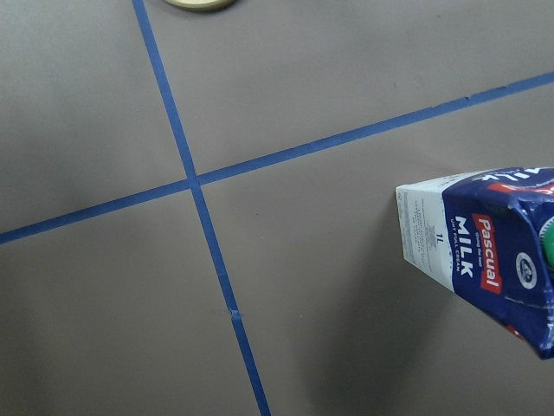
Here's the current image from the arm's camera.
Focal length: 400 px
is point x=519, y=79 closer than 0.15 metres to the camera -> no
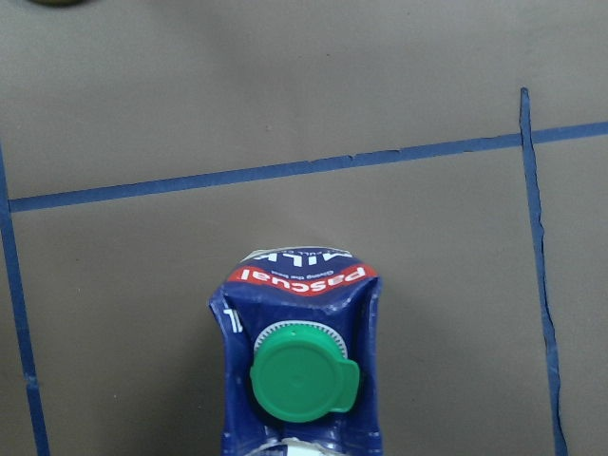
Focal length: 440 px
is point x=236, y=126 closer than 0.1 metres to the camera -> no
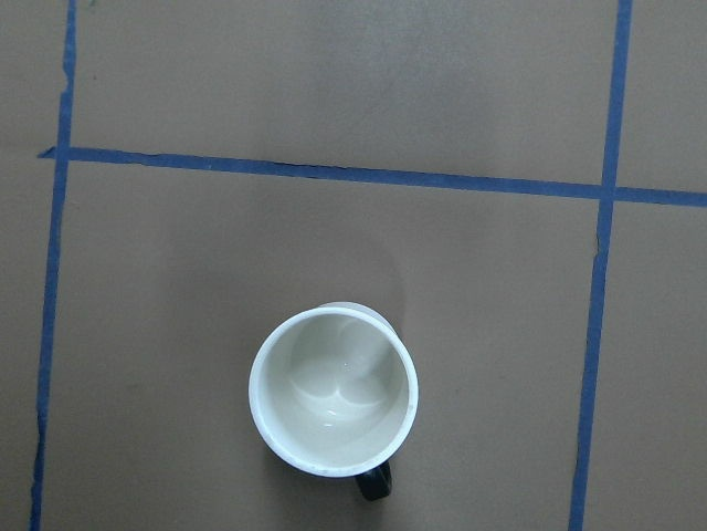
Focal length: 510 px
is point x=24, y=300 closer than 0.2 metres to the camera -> no
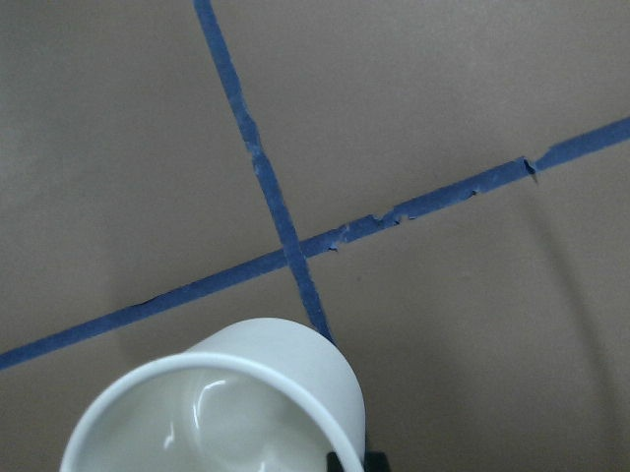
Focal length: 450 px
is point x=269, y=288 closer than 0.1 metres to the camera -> no
